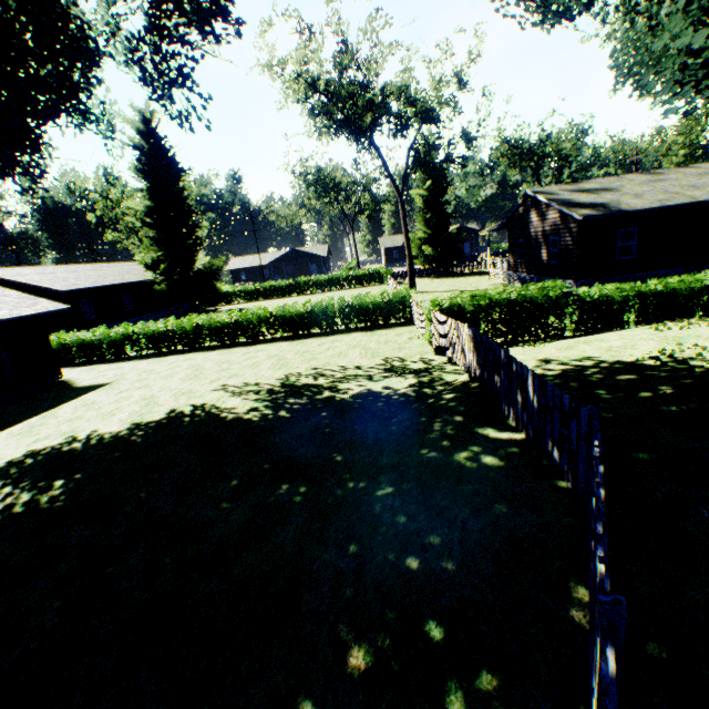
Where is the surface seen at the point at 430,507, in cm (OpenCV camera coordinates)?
(100, 202, 467)

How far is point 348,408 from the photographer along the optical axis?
9320 mm

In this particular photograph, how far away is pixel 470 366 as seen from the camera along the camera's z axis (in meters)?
8.63

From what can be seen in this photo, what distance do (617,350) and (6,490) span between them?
15005 mm

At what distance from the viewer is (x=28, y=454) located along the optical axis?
33.5ft

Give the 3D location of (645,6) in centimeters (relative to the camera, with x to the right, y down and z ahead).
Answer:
(1132, -1357, 1380)

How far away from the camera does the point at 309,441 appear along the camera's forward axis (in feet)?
25.9

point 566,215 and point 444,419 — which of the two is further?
point 566,215

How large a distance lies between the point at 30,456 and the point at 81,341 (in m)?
14.3

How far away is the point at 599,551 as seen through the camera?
2.22 metres

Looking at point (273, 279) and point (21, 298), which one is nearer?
point (21, 298)

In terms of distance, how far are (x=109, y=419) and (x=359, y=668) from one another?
12.3m

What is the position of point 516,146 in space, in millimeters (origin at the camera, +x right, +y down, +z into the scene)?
(25924, -33179, 56625)

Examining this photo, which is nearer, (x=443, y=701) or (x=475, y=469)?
(x=443, y=701)

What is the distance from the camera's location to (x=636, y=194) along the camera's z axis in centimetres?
1961

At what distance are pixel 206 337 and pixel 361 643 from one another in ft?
66.2

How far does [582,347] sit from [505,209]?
265ft

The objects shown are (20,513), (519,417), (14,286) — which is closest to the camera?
(519,417)

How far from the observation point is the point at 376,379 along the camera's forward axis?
40.4 feet

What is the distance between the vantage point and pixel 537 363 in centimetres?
886

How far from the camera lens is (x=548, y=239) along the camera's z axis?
22.5m

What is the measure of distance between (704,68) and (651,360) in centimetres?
1280

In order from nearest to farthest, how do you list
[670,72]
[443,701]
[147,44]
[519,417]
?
[443,701] → [519,417] → [147,44] → [670,72]
